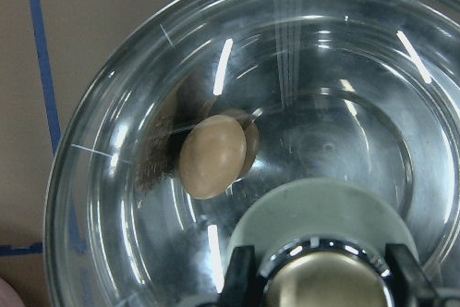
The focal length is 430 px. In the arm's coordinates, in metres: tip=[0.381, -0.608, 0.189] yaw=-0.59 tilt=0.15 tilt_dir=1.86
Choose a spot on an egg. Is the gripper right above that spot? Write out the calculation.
Egg: pixel (212, 154)
Where the gripper would land: (318, 268)
Gap right in the picture ≈ -0.073 m
Gap up in the picture ≈ 0.030 m
Picture right, in the arm's axes = (cos(yaw), sin(yaw)) = (cos(-0.59), sin(-0.59)) = (0.831, -0.556)
Picture up, in the arm's axes = (-sin(yaw), cos(yaw)) = (0.556, 0.831)
Move = gap right · picture right + gap up · picture up = -0.073 · (0.831, -0.556) + 0.030 · (0.556, 0.831) = (-0.044, 0.066) m
Target = tip + move = (0.381, -0.608) + (-0.044, 0.066) = (0.337, -0.542) m
Distance to move = √((-0.044)² + 0.066²) = 0.079 m
Lined up (within 0.02 m)? 0.079 ≥ 0.02, so no
